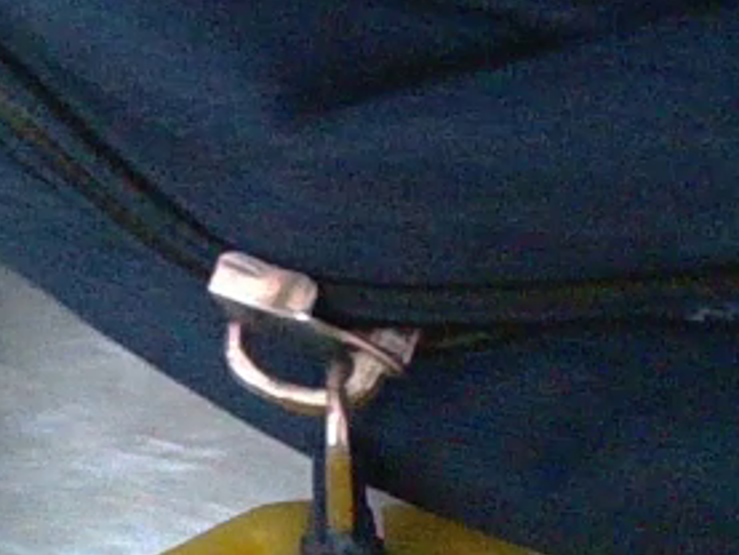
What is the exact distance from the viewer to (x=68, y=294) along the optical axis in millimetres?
109

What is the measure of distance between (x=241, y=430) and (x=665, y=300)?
1.82 inches

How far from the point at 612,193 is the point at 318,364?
31mm

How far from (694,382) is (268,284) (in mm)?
39

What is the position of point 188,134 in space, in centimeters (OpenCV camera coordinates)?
(-1.7, -1.4, 9.8)

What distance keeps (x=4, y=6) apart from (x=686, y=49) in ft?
0.217

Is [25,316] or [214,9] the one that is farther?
[25,316]

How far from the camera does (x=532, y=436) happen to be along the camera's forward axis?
9.6cm

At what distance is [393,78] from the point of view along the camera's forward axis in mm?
96

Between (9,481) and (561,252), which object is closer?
(561,252)

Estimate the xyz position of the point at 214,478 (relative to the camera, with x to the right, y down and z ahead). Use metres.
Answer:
(-0.016, 0.021, 0.113)

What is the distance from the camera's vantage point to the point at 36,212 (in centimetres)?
10.7

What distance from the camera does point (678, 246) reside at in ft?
0.300

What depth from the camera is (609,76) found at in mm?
89

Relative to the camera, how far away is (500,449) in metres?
0.097

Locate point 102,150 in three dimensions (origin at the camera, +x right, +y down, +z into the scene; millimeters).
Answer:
(-26, -13, 103)

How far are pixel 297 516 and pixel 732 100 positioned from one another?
5.1cm

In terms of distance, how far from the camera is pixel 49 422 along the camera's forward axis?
11.8 centimetres

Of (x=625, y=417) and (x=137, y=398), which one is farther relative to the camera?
(x=137, y=398)

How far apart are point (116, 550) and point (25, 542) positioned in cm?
1.1

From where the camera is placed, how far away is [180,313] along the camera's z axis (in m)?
0.104
